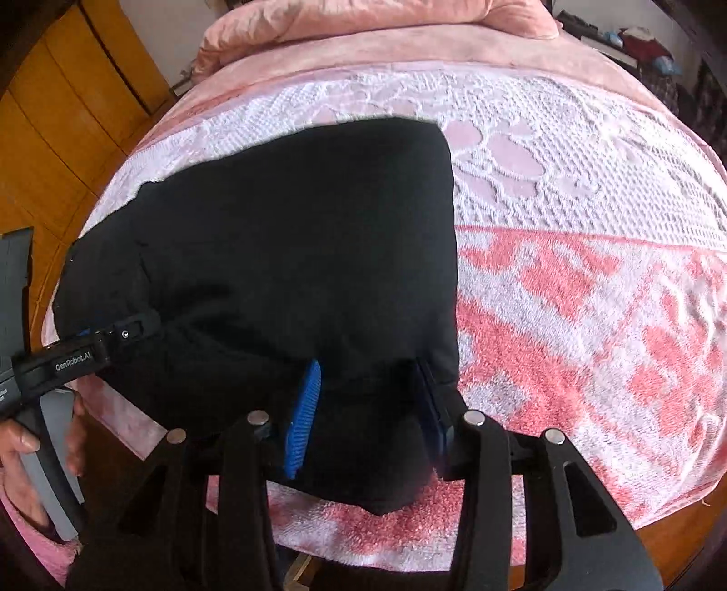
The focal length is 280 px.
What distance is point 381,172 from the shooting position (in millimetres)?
136

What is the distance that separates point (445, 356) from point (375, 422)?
0.043 metres

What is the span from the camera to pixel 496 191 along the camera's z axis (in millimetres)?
195

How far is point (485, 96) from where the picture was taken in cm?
25.7

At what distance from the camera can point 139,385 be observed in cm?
14.5

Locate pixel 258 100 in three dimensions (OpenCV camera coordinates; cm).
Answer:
(-18.8, -35.0, 37.1)

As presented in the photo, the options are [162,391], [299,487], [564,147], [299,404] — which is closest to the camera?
[299,404]

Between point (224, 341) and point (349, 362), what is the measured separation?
0.073 metres

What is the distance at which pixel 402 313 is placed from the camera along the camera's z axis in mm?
121

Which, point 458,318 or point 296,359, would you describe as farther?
point 458,318

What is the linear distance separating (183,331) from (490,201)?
9.29 inches

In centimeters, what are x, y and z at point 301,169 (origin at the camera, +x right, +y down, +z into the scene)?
(-3.7, -7.6, 14.7)

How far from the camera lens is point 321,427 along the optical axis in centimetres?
11.7

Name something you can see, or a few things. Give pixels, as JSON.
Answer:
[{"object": "rumpled pink duvet", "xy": [363, 22]}]

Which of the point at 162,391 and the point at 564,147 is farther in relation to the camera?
the point at 564,147

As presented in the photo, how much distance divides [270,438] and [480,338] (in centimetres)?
12.8

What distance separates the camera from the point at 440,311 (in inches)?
4.87

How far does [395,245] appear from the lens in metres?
0.126
